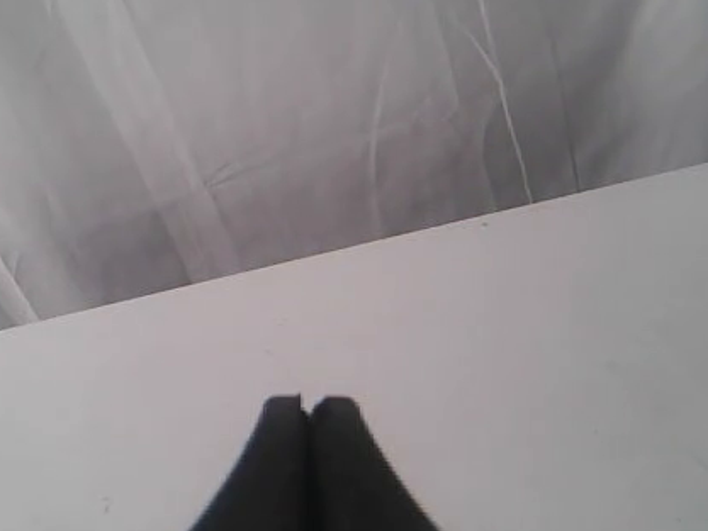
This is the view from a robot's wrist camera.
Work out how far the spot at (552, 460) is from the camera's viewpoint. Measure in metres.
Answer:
0.480 metres.
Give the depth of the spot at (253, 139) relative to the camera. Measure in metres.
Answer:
0.832 metres.
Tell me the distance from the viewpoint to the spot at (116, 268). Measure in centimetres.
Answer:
91.2 centimetres.
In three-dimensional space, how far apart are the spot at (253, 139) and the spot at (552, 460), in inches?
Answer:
18.6 inches.
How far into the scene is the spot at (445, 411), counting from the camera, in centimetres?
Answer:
54.0 centimetres.
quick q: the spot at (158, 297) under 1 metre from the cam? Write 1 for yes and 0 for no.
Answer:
1
